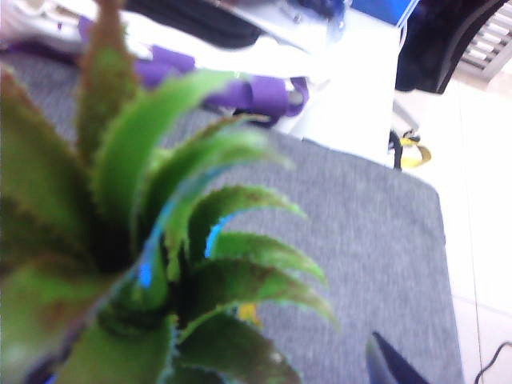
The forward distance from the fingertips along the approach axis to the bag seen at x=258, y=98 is 25.3 centimeters.
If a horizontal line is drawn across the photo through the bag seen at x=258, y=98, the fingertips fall below it.
